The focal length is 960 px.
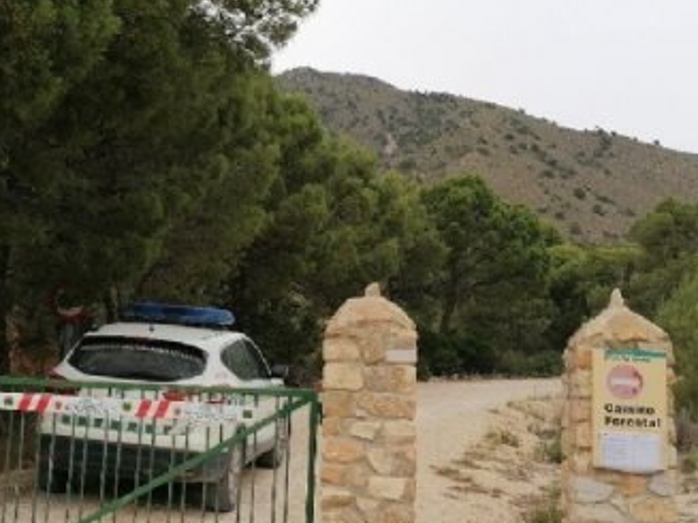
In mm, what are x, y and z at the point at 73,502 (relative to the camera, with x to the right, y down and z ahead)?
(-2704, 2377, 9165)

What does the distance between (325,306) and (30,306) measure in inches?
575

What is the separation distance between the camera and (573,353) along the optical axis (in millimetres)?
6190

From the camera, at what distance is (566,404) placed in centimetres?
630

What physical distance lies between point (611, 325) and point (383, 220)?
2423cm

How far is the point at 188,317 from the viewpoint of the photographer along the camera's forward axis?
10.8 m

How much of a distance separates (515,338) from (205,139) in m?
29.5

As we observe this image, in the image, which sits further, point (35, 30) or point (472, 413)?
point (472, 413)

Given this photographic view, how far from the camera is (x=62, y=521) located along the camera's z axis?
850cm

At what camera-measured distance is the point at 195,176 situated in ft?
46.5

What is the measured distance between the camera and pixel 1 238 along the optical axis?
1079 centimetres

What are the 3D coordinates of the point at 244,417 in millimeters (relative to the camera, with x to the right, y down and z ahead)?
(-704, 1050, 6414)

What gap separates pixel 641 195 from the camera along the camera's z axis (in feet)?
258

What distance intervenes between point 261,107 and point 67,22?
11.1 m

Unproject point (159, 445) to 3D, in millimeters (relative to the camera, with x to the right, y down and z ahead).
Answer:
(-1692, 1640, 8408)

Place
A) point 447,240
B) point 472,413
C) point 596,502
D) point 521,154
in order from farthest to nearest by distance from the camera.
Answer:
1. point 521,154
2. point 447,240
3. point 472,413
4. point 596,502

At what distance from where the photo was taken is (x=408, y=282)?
35674 mm

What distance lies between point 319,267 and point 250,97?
32.4 feet

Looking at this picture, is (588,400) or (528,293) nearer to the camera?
(588,400)

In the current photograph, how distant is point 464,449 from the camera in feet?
52.8

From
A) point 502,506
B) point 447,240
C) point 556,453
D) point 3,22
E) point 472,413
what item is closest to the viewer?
point 3,22

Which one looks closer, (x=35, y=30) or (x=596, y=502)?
(x=596, y=502)

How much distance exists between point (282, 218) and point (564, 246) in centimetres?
3161
